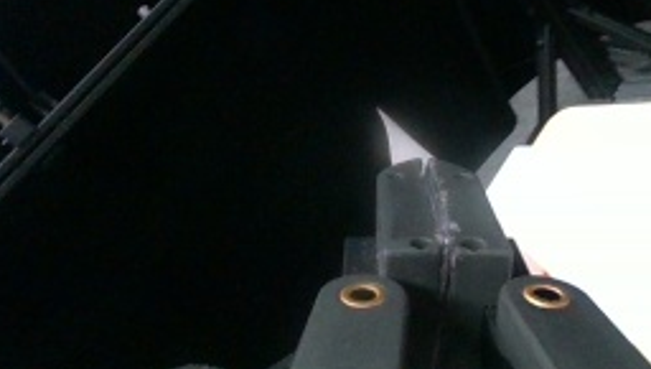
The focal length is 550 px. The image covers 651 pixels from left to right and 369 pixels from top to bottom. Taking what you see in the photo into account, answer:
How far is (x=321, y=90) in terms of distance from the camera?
3.986 feet

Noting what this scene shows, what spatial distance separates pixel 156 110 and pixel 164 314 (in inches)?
15.85

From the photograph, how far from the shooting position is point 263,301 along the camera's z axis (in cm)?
121.4

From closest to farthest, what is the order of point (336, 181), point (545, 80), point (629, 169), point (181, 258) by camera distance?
point (629, 169) < point (181, 258) < point (336, 181) < point (545, 80)

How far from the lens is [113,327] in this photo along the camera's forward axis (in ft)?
3.572

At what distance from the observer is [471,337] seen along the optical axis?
0.269 ft

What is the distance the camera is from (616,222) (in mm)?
442

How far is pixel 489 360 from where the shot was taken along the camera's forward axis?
78 mm

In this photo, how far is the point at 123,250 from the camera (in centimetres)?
107.4

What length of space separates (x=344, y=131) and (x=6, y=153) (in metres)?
0.651

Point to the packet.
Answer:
[397, 141]

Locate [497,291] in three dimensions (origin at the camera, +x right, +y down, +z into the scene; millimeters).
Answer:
(25, 16, 80)

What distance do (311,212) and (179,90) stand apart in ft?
1.257

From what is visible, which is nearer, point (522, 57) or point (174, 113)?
point (174, 113)

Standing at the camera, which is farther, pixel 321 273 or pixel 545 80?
pixel 545 80

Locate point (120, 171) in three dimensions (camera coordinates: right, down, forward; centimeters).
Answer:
(-37.4, -2.4, 104.7)

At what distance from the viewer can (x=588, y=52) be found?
4.687 feet
